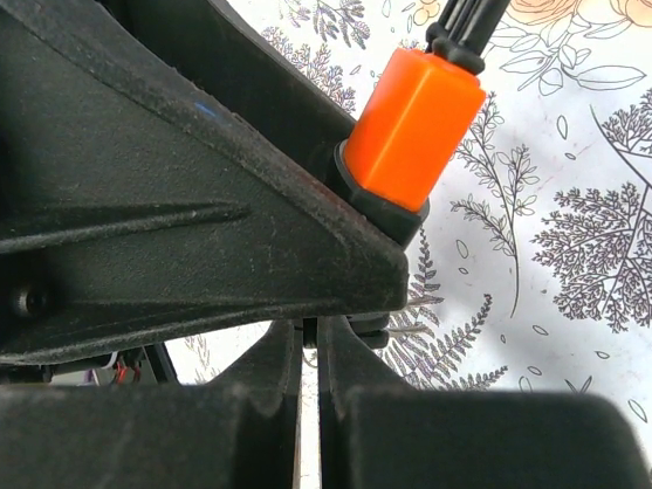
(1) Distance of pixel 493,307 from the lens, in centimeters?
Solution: 18.5 cm
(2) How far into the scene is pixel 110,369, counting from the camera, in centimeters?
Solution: 40.8 cm
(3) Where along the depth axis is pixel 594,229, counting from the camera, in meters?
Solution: 0.161 m
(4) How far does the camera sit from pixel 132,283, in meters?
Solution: 0.089 m
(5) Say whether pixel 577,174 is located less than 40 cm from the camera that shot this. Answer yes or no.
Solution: Yes
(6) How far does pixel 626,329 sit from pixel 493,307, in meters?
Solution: 0.046 m
